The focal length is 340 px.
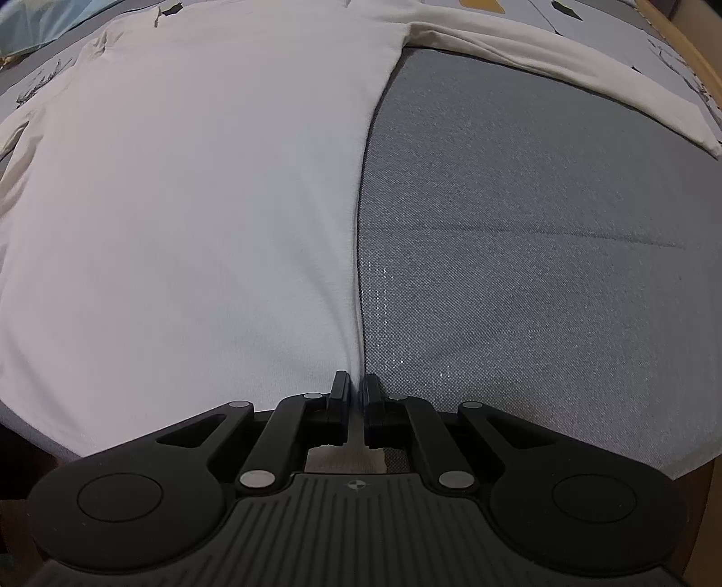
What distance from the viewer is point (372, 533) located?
0.149 feet

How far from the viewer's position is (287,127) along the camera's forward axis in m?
0.213

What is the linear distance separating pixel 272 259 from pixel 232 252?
25 mm

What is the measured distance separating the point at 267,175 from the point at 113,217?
4.92 inches

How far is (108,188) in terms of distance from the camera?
20.2 cm

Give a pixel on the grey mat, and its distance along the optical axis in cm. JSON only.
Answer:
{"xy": [542, 226], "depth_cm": 18.9}

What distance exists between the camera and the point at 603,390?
0.525ft

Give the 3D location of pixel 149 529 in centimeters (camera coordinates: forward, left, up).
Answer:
(3.8, 3.4, -3.7)

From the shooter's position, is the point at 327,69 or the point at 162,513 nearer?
the point at 162,513

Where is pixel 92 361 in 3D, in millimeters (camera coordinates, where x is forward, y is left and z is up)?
(168, 174, -37)

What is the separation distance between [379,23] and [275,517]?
0.383 metres

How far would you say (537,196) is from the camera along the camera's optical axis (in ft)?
0.640

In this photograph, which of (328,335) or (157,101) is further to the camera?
(157,101)

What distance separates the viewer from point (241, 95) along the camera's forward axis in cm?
22.4

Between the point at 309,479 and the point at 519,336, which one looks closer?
the point at 309,479

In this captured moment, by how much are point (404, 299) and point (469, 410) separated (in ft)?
0.305

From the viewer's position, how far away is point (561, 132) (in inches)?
8.38

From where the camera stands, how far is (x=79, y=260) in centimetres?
18.8
